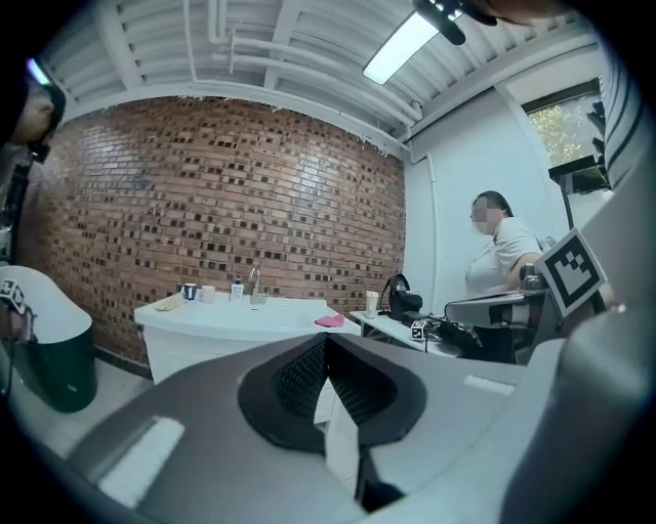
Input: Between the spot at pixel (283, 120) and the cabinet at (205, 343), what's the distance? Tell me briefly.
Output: About 1.74 meters, straight-line.
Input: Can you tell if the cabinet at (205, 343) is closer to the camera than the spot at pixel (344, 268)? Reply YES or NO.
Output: YES.
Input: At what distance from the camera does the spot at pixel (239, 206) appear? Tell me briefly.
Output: 0.98 meters, roughly.
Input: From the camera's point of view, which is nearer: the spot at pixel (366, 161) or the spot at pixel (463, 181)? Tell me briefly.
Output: The spot at pixel (463, 181), I think.
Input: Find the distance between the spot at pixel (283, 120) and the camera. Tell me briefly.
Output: About 1.10 meters.
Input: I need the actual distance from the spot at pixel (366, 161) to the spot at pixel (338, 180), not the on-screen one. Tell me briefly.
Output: roughly 0.48 meters
